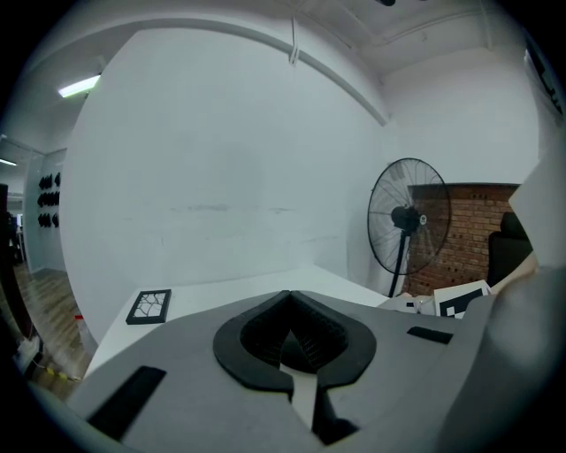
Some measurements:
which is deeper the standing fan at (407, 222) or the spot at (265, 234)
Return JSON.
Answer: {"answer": "standing fan at (407, 222)"}
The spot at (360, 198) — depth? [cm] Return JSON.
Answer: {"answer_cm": 88.4}
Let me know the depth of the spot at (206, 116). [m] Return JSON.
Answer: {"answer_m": 0.378}
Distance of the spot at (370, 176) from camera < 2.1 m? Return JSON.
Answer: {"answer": true}
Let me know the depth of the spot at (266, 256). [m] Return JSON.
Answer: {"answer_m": 0.552}
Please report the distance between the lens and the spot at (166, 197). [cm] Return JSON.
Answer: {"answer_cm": 35.3}
